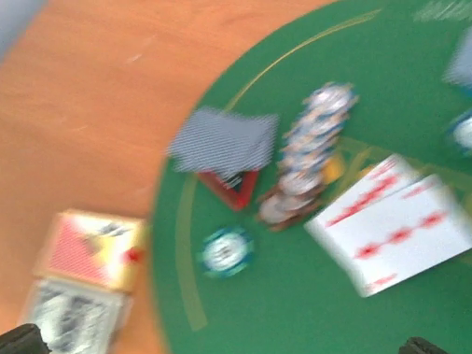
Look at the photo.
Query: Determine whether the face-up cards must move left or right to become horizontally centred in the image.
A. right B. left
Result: B.
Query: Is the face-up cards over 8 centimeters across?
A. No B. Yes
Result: B.
